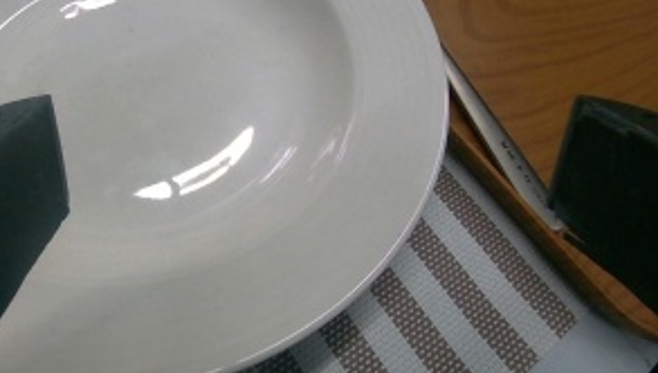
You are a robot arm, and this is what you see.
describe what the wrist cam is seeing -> A large, shiny white plate fills much of the view, over a striped mat. To the right there's a raised wooden edge with a slim silvery object along it, on a wood-grain surface. Dark gripper fingers show at the left and right sides.
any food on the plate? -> No, none in view.
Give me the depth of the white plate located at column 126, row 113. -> About 16.8 cm.
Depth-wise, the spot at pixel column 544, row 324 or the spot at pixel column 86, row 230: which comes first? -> The spot at pixel column 86, row 230.
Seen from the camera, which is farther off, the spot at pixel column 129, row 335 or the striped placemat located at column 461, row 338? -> The striped placemat located at column 461, row 338.
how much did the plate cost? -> Can't tell its price from a photo.
